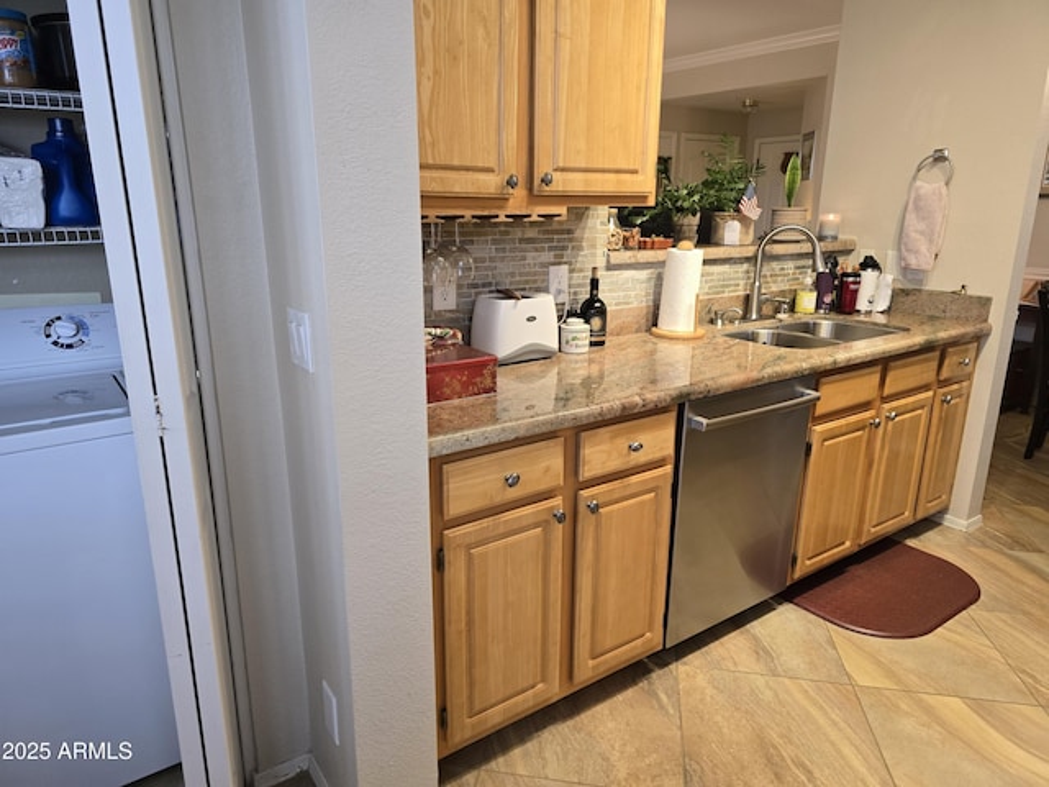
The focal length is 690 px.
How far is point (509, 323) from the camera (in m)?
2.00
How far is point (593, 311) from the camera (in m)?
2.25
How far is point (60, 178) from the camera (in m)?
1.52
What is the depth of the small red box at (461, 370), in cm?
165.7
